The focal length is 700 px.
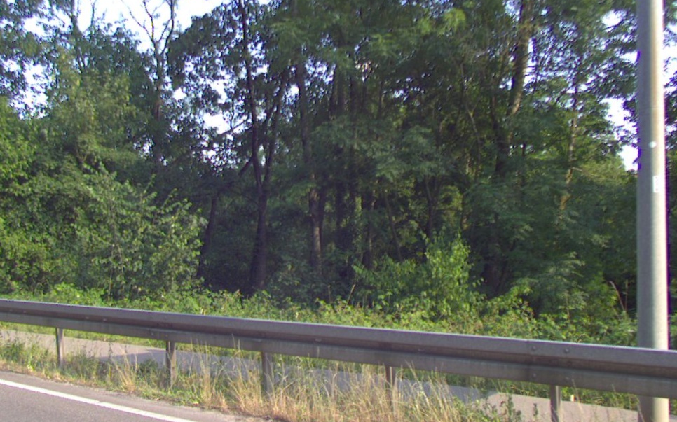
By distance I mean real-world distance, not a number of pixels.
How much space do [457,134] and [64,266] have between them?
11.9 m

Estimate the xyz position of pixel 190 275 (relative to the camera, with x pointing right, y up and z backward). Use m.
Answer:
(-3.11, -1.31, -14.41)

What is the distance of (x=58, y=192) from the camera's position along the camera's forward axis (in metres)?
17.2

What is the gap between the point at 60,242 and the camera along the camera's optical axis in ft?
57.5

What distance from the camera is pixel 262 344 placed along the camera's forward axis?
6541mm

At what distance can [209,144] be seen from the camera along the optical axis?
27481mm

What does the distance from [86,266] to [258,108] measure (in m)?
9.81

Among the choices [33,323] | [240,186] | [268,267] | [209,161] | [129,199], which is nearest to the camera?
[33,323]

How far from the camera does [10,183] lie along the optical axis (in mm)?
17109

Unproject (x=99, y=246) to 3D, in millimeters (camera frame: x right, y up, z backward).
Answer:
(-6420, -918, -18021)

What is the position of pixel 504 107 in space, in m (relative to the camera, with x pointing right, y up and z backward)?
(4.28, 2.65, -19.75)

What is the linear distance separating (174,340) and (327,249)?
47.9 ft

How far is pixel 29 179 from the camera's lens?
1781 centimetres

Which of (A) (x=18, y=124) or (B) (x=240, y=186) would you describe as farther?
(B) (x=240, y=186)

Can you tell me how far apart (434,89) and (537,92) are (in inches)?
103

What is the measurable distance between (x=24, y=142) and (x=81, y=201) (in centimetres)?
216

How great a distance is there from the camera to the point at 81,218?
707 inches

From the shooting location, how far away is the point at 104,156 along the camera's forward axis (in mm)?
18364

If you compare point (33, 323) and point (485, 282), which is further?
point (485, 282)

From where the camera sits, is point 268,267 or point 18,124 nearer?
point 18,124

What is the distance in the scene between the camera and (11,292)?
1676 centimetres

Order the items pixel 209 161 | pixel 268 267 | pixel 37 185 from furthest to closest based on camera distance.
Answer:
pixel 268 267
pixel 209 161
pixel 37 185

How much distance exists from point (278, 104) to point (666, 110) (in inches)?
543
